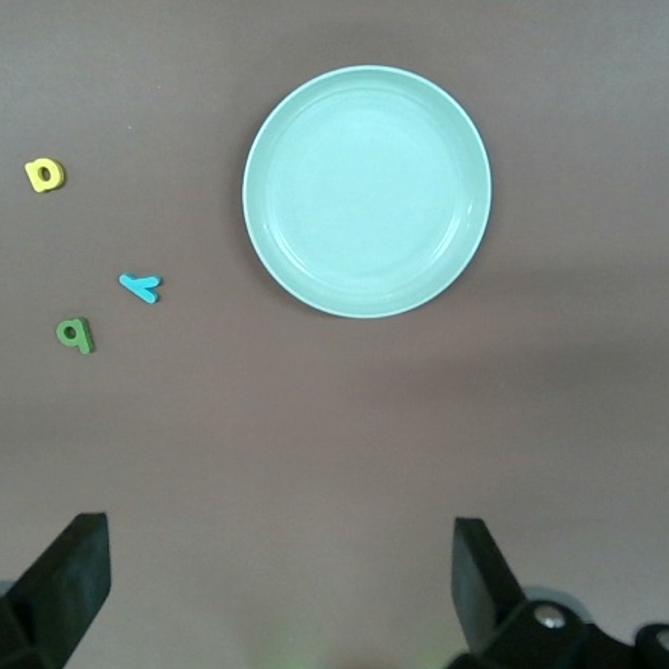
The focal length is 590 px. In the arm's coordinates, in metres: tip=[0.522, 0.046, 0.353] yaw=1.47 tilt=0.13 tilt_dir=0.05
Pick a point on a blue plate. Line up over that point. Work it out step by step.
Blue plate: at (367, 177)
Going straight down, the gripper lands at: (299, 292)
Offset right in the picture ~ 0.057 m
Offset up in the picture ~ 0.092 m
Picture right, in the arm's axes = (cos(yaw), sin(yaw)) = (cos(1.47), sin(1.47)) = (0.101, 0.995)
Picture up, in the arm's axes = (-sin(yaw), cos(yaw)) = (-0.995, 0.101)
Move = offset right * picture right + offset up * picture up = 0.057 * (0.101, 0.995) + 0.092 * (-0.995, 0.101) = (-0.086, 0.066) m
New position = tip + move = (0.522, 0.046) + (-0.086, 0.066) = (0.436, 0.112) m
Distance to move = sqrt((-0.086)**2 + 0.066**2) = 0.108 m
Already lined up (within 0.02 m)? 0.108 >= 0.02, so no
